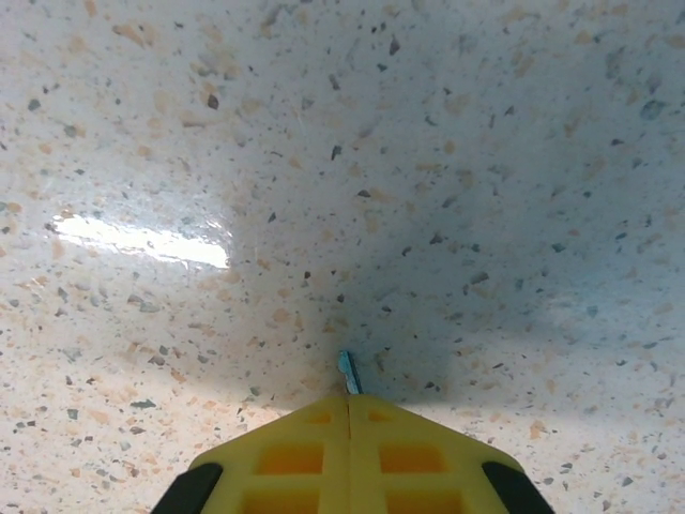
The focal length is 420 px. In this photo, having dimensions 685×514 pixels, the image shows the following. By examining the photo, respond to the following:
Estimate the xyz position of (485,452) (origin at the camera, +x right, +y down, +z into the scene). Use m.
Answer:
(0.022, 0.030, 0.066)

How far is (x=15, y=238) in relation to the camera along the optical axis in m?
0.080

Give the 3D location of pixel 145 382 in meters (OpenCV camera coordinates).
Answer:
(-0.046, 0.028, 0.095)

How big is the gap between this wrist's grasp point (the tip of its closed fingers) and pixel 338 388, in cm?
0.7

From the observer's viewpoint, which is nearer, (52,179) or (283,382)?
(52,179)

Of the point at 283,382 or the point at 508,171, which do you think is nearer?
the point at 508,171

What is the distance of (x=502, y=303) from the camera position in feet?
0.282

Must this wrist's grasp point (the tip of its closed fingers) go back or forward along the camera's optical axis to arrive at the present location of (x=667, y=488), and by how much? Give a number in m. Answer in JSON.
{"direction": "forward", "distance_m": 0.018}

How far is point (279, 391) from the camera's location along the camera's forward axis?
96mm

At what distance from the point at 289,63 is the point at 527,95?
3.9 centimetres

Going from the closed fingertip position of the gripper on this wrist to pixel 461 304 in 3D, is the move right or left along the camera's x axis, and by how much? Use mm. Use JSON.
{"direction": "right", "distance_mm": 23}

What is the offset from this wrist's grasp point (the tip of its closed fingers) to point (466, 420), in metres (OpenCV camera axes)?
(0.028, 0.004, 0.007)

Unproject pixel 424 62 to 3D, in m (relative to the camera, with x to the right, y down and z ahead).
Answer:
(0.013, -0.032, 0.067)

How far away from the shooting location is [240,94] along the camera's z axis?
6.9cm

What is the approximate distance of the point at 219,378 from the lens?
0.311ft

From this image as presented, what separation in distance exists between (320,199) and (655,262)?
6.7cm

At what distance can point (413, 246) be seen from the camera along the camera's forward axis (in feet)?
0.264

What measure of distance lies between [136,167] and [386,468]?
68 millimetres

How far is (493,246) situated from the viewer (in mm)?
80

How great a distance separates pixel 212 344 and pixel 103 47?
0.191 feet

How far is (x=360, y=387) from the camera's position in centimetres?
9.5

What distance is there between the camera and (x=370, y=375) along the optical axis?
9.4 cm

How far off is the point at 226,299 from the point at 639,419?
0.101 m
